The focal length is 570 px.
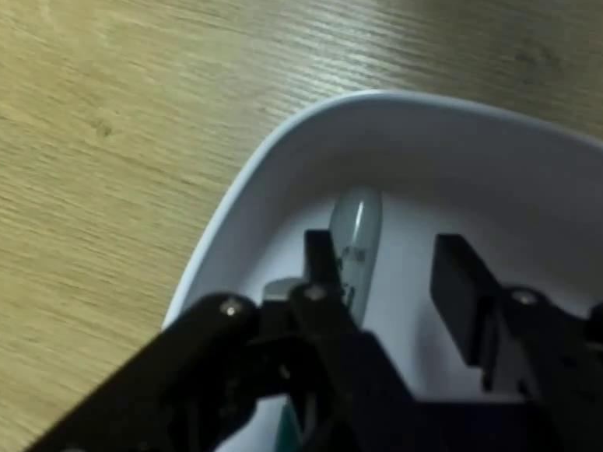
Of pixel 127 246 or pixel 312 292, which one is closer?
pixel 312 292

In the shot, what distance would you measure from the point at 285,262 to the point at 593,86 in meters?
0.140

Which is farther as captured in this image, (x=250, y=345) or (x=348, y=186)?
(x=348, y=186)

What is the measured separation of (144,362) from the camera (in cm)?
10.0

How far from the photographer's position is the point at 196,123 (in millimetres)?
241

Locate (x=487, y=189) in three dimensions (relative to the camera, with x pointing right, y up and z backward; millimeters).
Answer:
(66, 13, -206)

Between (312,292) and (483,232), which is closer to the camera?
(312,292)

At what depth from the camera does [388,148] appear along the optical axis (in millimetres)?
200

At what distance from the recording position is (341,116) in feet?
0.589

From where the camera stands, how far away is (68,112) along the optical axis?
0.807ft

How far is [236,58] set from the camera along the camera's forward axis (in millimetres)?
244

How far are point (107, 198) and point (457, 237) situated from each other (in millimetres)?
149

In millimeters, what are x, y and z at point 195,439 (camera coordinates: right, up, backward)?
(-20, -40, -106)

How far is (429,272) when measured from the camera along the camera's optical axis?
223 mm

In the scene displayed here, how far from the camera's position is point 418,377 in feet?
0.718

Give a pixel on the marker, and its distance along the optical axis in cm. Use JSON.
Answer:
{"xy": [359, 242], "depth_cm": 21.6}

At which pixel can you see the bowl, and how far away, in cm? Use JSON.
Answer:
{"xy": [429, 138], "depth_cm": 19.1}

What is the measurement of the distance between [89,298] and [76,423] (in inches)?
6.30

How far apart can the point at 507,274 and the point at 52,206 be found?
188mm
